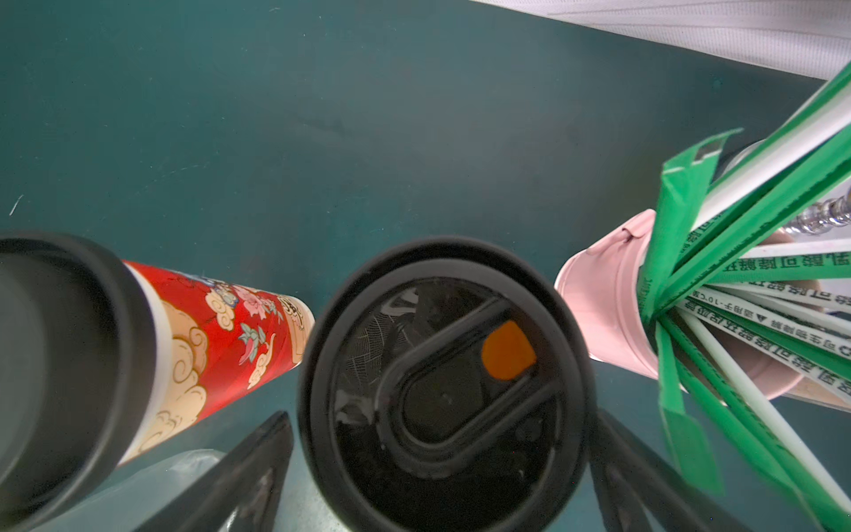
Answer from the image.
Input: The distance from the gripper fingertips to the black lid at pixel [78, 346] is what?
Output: Estimated at 109 millimetres.
